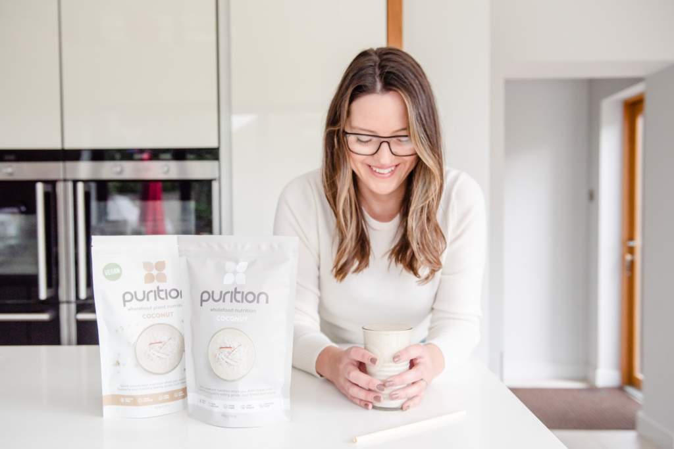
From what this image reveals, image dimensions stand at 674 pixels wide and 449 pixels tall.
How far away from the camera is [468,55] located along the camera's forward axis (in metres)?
1.95

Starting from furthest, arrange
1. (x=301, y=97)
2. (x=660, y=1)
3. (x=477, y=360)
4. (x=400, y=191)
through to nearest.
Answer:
(x=660, y=1) > (x=301, y=97) > (x=400, y=191) > (x=477, y=360)

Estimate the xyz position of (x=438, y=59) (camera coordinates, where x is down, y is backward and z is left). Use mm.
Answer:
(-672, -1968, -411)

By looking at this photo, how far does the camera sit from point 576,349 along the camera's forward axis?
3.67m

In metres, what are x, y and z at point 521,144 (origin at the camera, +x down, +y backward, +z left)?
(-0.59, -3.60, -1.37)

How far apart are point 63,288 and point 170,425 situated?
1530 millimetres

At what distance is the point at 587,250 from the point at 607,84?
1187 mm

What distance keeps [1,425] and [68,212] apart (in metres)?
1.43

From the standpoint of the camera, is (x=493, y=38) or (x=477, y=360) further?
(x=493, y=38)

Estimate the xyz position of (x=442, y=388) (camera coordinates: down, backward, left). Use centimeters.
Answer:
(25, -75, -16)

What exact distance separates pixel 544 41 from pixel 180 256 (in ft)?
7.55

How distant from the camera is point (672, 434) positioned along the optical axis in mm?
2414

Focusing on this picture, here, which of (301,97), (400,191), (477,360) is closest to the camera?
(477,360)

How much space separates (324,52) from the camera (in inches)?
72.4

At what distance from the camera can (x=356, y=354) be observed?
0.69 m

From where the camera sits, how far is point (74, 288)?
1881mm

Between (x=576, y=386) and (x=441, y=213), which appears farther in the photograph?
(x=576, y=386)

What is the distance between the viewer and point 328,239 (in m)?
1.08

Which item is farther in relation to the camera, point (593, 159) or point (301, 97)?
point (593, 159)

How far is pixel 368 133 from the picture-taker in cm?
93

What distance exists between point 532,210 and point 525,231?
16 centimetres

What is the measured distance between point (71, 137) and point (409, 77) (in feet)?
5.01

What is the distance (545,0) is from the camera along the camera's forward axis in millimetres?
2350
